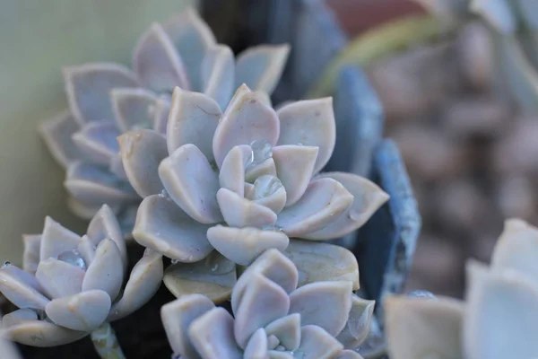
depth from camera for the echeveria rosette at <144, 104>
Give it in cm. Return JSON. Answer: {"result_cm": 30.4}
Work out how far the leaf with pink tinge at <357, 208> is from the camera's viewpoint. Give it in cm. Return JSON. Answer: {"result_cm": 26.9}
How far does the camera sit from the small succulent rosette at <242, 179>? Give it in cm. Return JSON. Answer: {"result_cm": 24.3}
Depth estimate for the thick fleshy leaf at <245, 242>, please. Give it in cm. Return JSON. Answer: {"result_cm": 23.5}
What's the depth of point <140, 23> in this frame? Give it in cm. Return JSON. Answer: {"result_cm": 36.1}
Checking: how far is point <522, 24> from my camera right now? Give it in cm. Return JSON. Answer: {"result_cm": 38.5}
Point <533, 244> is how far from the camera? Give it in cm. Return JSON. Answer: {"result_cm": 22.0}
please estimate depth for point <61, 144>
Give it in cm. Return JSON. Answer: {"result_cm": 32.9}
